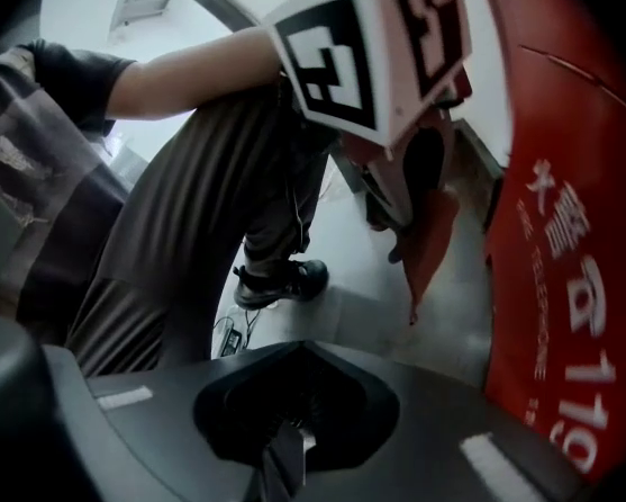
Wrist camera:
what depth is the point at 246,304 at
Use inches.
13.7 inches
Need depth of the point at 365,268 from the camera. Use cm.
40.4 centimeters
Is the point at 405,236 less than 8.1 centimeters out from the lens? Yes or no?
no
